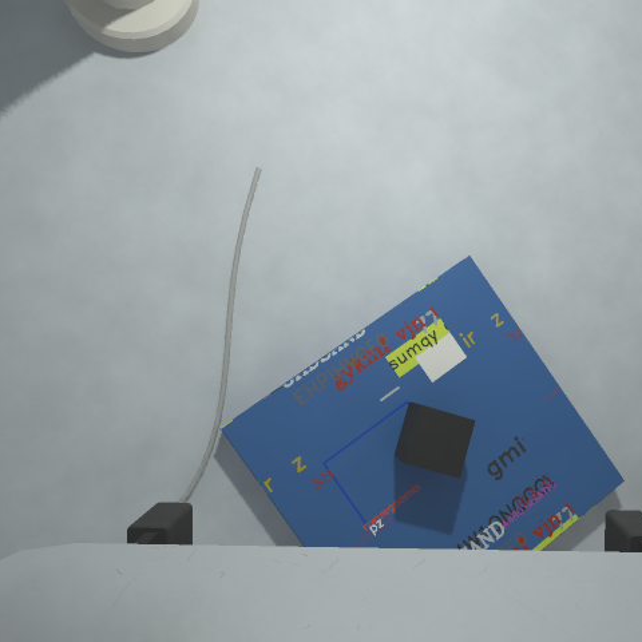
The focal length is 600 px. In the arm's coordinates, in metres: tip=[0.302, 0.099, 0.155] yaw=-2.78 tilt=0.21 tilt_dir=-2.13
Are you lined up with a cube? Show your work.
Cube: at (434, 439)
Spot straight below the gripper: (337, 436)
Offset right in the picture ≈ 0.057 m
Offset up in the picture ≈ 0.002 m
Picture right, in the arm's axes = (cos(yaw), sin(yaw)) = (cos(-2.78), sin(-2.78)) = (-0.935, -0.354)
Picture up, in the arm's axes = (-sin(yaw), cos(yaw)) = (0.354, -0.935)
Move = offset right * picture right + offset up * picture up = 0.057 * (-0.935, -0.354) + 0.002 * (0.354, -0.935) = (-0.053, -0.022) m
Target = tip + move = (0.302, 0.099) + (-0.053, -0.022) = (0.249, 0.077) m
Length of the move = sqrt((-0.053)^2 + (-0.022)^2) = 0.057 m
Lined up (within 0.02 m)? 0.057 >= 0.02, so no
